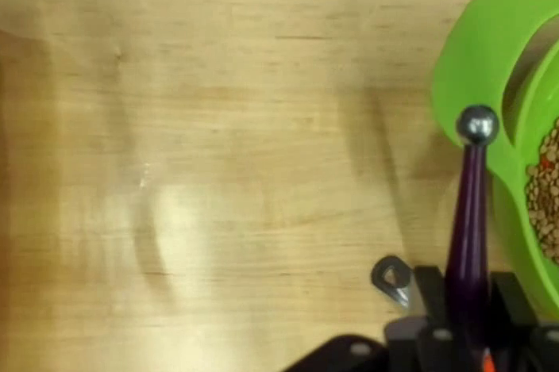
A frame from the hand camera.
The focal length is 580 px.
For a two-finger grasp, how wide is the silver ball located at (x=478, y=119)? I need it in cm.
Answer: ~1 cm
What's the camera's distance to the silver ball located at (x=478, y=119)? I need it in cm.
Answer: ~16 cm
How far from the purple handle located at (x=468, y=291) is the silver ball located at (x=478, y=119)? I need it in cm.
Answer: ~5 cm
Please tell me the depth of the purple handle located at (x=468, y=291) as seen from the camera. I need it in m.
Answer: ~0.16 m
